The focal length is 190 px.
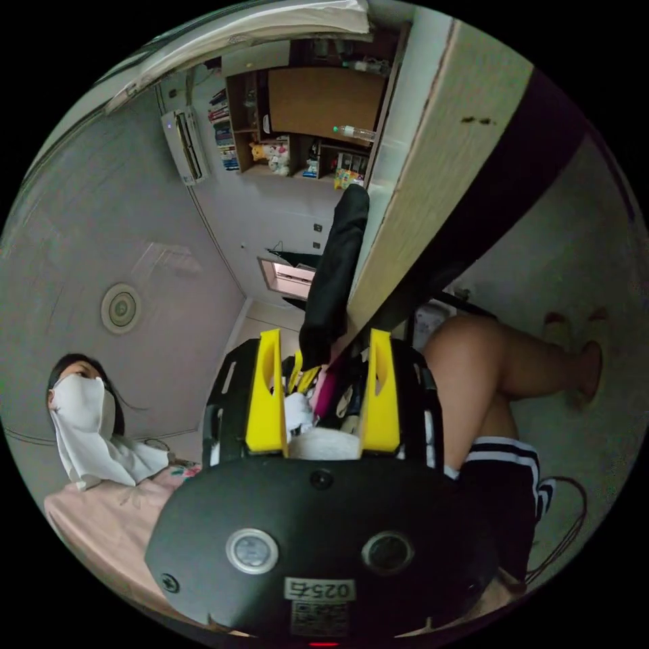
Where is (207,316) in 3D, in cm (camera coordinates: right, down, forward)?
(-200.7, -23.7, 283.1)

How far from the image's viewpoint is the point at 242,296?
3.693 m

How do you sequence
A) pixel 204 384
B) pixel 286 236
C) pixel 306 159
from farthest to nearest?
pixel 204 384 > pixel 286 236 > pixel 306 159

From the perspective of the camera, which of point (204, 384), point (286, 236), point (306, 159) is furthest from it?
point (204, 384)

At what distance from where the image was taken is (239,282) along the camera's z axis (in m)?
3.387

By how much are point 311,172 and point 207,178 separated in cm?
123.6

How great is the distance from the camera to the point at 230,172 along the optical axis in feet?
4.540

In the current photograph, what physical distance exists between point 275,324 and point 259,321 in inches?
14.13

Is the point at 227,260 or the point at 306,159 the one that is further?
the point at 227,260

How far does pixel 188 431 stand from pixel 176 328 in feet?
7.058

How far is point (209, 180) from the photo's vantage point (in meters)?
1.459

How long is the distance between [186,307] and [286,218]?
1.865 m

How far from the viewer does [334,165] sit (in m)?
1.199

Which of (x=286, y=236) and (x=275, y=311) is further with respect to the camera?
(x=275, y=311)

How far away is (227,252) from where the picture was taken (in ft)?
8.696

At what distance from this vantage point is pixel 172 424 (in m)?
2.385

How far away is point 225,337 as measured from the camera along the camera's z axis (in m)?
3.511

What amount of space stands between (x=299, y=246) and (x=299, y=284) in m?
1.140

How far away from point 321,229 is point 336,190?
0.537 metres

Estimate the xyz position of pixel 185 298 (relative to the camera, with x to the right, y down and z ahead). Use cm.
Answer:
(-199.1, -45.4, 222.1)

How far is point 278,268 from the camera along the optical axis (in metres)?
3.144

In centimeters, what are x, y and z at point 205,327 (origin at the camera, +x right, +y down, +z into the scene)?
(-206.7, -5.7, 285.9)

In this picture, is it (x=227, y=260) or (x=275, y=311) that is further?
(x=275, y=311)
